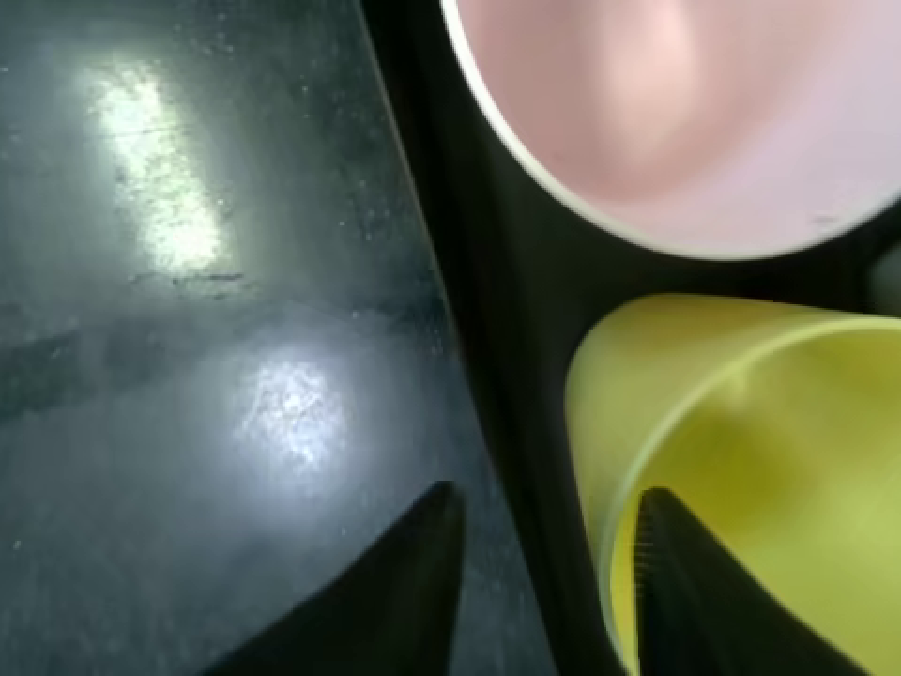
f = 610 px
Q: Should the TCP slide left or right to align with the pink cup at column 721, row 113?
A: right
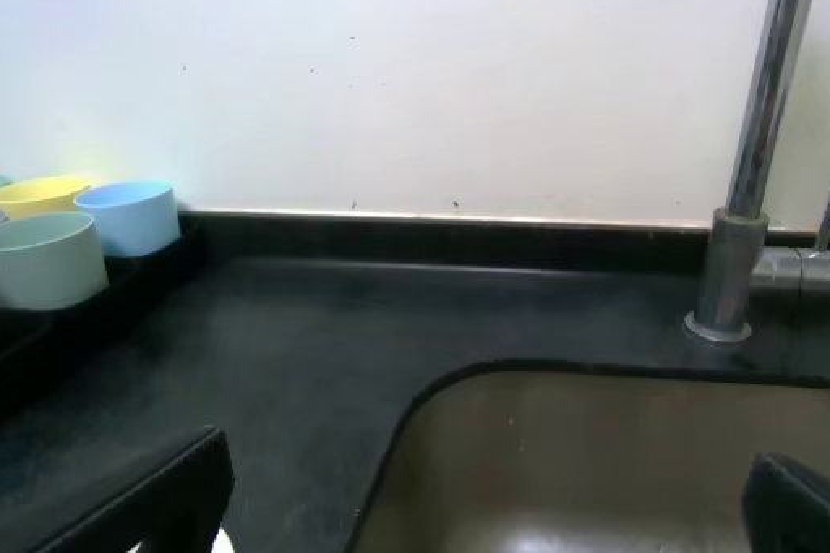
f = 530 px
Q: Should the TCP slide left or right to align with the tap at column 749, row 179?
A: right
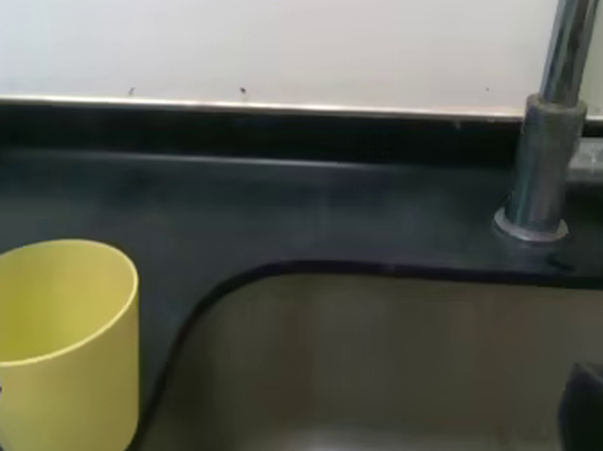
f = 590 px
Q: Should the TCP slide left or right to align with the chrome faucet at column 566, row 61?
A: right
